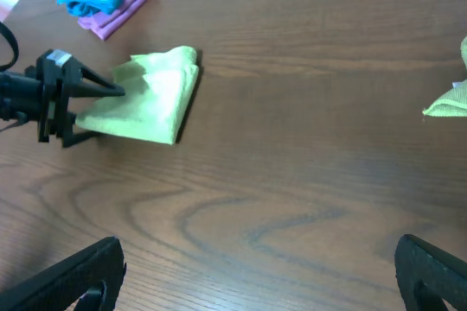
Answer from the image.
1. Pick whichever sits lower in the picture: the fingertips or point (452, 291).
Point (452, 291).
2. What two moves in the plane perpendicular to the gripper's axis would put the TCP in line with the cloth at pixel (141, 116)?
0.168 meters to the left; 0.048 meters down.
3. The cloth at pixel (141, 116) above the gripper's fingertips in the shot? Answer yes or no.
Yes.
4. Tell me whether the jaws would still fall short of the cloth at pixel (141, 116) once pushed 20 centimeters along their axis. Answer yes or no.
Yes.
